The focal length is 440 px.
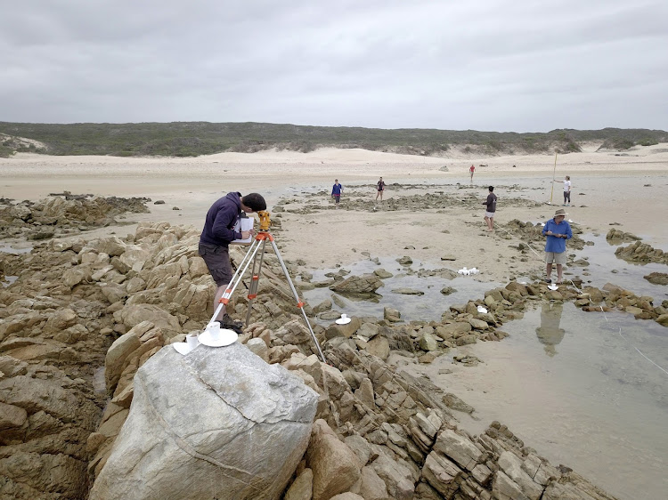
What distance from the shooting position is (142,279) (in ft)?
26.1

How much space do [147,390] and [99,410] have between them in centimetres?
177

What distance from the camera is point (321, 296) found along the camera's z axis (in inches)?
392

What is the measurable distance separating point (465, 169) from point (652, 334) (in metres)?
45.3

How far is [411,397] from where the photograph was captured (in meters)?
5.32

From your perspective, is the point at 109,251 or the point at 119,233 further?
the point at 119,233

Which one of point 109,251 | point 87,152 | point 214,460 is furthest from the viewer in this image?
point 87,152

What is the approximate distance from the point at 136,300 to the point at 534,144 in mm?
76449

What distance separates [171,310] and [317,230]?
1052cm

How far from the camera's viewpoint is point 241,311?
6.88 meters

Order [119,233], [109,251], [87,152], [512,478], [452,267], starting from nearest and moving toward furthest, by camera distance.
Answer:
[512,478] → [109,251] → [452,267] → [119,233] → [87,152]

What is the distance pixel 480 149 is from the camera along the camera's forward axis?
236 feet

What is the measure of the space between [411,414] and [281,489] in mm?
2219

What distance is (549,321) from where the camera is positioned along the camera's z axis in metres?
8.52

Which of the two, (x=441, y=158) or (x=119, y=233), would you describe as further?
(x=441, y=158)

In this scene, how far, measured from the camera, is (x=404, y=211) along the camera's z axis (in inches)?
864

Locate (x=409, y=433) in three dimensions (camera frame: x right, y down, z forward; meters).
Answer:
(0.78, 1.90, 4.50)

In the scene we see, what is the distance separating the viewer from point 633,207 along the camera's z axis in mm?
22078

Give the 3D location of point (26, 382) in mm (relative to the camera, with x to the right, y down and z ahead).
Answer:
(-2755, 1184, 3906)

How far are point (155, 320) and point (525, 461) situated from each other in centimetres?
493

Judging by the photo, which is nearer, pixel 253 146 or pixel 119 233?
pixel 119 233

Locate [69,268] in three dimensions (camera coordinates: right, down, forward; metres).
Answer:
(-5.28, 0.37, 8.73)

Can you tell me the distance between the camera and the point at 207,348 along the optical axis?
125 inches
